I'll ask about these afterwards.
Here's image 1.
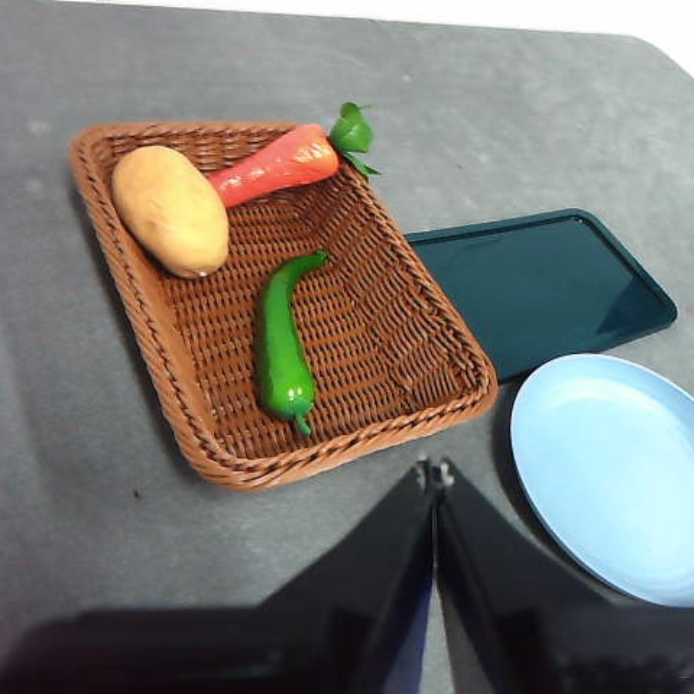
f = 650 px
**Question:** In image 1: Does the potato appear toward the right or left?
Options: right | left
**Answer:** left

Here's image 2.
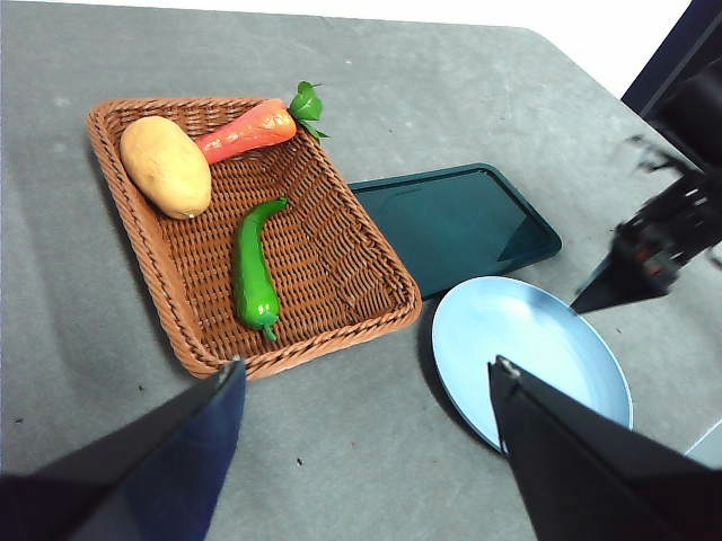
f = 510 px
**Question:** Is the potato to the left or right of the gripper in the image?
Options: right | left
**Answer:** left

